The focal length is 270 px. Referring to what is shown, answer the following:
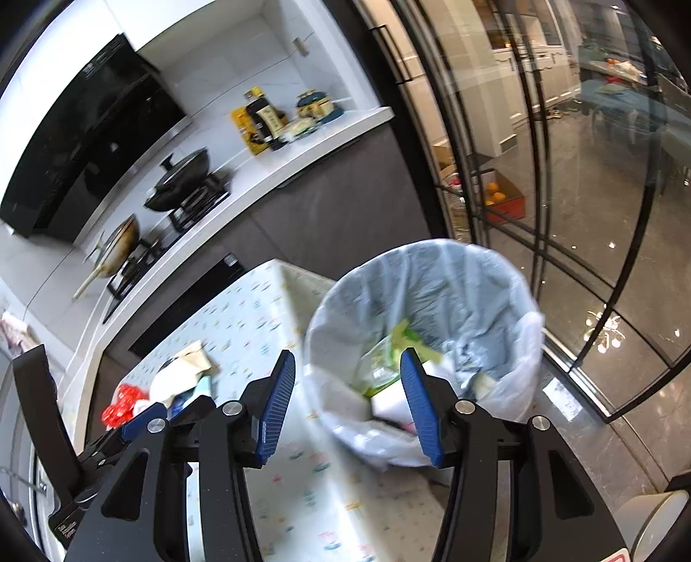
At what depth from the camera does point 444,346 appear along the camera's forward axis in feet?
1.451

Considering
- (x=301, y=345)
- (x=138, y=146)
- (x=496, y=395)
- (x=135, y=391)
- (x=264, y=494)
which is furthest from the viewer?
(x=138, y=146)

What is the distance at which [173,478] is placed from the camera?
0.167 feet

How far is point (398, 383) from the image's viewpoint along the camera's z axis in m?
0.318

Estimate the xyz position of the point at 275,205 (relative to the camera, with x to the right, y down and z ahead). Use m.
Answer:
(-0.207, -0.246, 0.724)

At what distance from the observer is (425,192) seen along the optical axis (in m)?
0.910

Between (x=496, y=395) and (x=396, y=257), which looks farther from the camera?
(x=396, y=257)

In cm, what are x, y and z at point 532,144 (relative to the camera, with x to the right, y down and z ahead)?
(36.7, -29.2, 37.9)

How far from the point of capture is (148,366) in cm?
47.3

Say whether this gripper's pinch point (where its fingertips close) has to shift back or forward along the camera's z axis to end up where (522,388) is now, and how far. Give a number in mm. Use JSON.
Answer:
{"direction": "forward", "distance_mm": 28}

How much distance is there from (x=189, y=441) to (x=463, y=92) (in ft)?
2.430

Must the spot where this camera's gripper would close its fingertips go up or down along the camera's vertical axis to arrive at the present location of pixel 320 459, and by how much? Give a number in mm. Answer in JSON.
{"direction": "down", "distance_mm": 115}

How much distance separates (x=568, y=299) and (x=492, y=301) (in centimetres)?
50.1

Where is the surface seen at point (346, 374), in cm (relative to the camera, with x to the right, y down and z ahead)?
(-0.2, 10.8, 33.8)

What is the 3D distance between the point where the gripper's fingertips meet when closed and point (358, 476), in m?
0.155

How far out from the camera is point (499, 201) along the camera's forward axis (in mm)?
614

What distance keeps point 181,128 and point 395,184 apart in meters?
0.944

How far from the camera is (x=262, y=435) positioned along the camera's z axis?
6.8cm

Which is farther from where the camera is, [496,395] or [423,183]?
[423,183]

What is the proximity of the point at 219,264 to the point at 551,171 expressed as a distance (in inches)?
35.48

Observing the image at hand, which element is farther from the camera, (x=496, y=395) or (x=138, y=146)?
(x=138, y=146)

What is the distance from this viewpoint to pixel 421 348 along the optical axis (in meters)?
0.419

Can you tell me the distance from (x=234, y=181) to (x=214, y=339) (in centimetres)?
67.9

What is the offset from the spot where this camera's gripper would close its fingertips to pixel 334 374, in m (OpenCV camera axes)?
(-0.017, 0.062, 0.178)

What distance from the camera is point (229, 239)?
2.372ft

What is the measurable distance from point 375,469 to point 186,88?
1402 millimetres

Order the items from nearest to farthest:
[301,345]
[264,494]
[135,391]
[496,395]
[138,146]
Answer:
[496,395]
[264,494]
[301,345]
[135,391]
[138,146]
